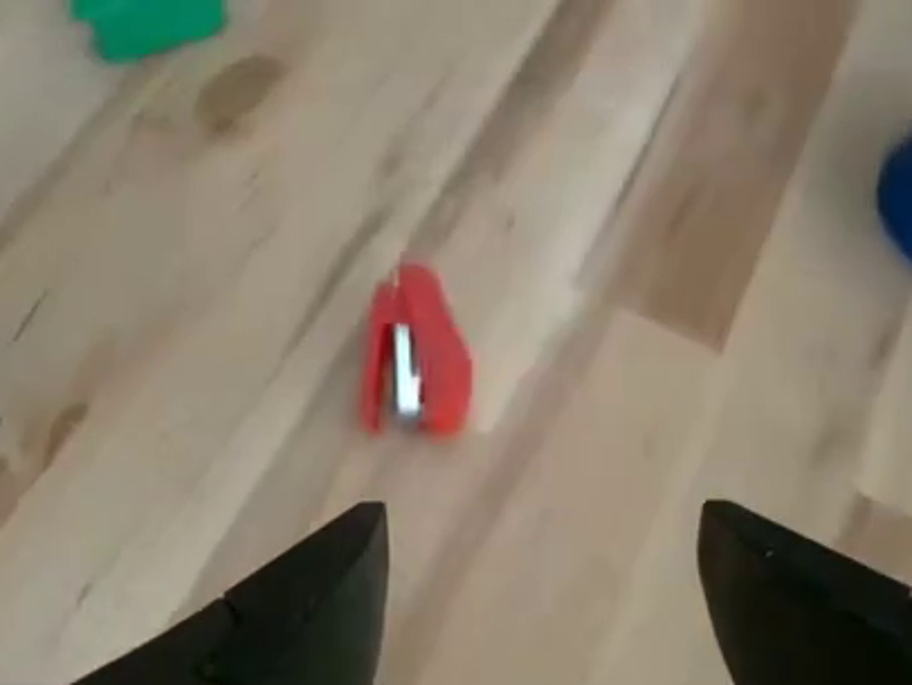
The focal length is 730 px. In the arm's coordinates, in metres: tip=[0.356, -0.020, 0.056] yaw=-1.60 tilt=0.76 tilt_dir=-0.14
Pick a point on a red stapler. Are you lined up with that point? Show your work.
Red stapler: at (418, 376)
Where the gripper would land, going straight down: (501, 595)
Error right in the image ≈ -0.021 m
Error up in the image ≈ 0.047 m
Image right, in the arm's axes = (cos(yaw), sin(yaw)) = (cos(-1.60), sin(-1.60)) = (-0.029, -1.000)
Image up, in the arm's axes = (-sin(yaw), cos(yaw)) = (1.000, -0.029)
Move = error right × image right + error up × image up = -0.021 × (-0.029, -1.000) + 0.047 × (1.000, -0.029) = (0.048, 0.020) m
Goal = tip + move = (0.356, -0.020) + (0.048, 0.020) = (0.404, 0.000) m
Length of the move = √(0.048² + 0.020²) = 0.052 m
Lined up (within 0.02 m)? 0.052 ≥ 0.02, so no
